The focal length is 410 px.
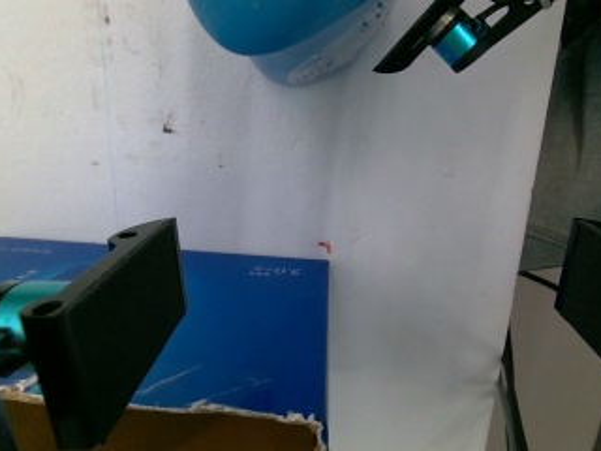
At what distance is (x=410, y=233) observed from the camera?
28.9 cm

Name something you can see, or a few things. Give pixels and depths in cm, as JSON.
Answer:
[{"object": "carton", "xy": [218, 318], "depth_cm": 21.3}, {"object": "bottle", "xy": [303, 29], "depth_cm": 12.7}]

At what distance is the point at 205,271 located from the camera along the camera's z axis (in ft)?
0.881

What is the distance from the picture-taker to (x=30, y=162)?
297mm

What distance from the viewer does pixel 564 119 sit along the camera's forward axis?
14.65 inches

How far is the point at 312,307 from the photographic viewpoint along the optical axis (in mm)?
228

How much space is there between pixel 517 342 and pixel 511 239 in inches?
33.03

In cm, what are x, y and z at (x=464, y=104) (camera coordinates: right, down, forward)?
(11.0, -8.1, 26.5)

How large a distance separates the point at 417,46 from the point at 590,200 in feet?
1.035

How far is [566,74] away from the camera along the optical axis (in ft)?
1.252

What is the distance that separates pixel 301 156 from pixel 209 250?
9.6 cm

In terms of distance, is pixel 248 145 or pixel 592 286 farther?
pixel 248 145

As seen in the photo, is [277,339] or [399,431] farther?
[399,431]

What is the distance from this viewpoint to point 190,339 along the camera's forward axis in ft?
0.637

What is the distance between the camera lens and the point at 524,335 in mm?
967

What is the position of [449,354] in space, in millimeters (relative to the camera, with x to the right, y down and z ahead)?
(117, 101, 311)

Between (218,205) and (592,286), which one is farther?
(218,205)

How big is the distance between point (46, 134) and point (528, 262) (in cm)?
43.8
